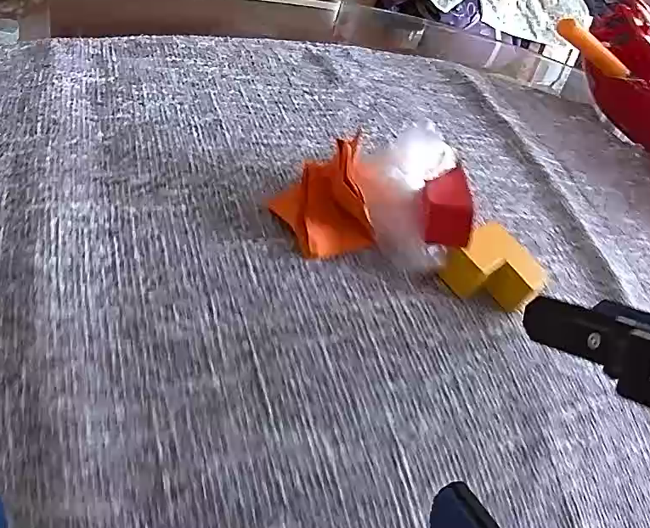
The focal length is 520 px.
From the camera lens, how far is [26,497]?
124 mm

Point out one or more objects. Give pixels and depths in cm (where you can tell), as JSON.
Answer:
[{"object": "glass table", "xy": [455, 46]}, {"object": "red block", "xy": [447, 209], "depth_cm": 22.0}, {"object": "yellow L-shaped block", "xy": [494, 277], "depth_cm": 24.2}, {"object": "clear plastic wad", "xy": [409, 171]}]

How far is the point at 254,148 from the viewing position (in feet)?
0.858

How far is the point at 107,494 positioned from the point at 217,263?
0.331ft

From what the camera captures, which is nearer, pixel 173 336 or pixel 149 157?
pixel 173 336

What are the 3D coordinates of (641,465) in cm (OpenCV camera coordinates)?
(16.4, 9.0, 21.4)

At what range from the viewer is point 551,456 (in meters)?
0.198

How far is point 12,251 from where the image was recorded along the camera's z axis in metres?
0.177

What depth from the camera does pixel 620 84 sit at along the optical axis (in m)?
0.471

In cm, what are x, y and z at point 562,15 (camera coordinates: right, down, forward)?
(80.2, -82.4, 145.6)

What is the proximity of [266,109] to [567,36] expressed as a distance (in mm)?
349

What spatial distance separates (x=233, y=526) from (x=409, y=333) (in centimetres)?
10.8

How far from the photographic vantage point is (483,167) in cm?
32.7

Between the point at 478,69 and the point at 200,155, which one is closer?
the point at 200,155

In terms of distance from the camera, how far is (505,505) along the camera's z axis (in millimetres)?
176

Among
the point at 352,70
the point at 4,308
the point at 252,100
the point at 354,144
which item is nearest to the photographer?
the point at 4,308

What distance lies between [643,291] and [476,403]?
0.196 meters

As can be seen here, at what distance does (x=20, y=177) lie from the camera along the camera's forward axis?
0.665ft
